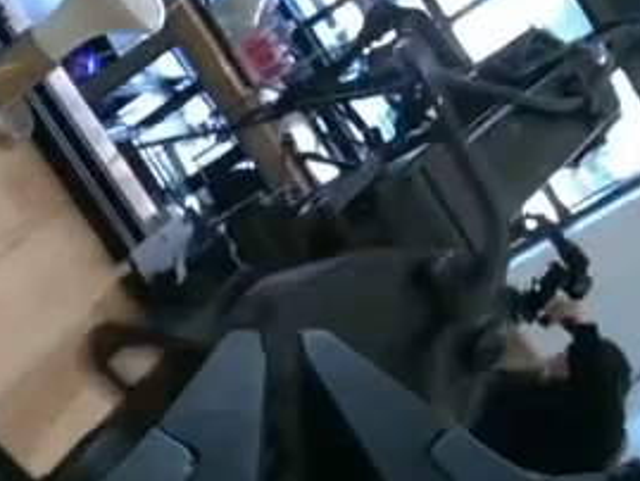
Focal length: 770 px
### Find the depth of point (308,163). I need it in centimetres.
211.1 cm from the camera.

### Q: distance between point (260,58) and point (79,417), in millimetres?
Straight line: 1813 mm.

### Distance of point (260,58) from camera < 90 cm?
no

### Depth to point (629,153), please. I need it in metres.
That's 4.647 m.

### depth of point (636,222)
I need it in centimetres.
Depth: 460.7 cm.

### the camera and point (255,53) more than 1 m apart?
yes

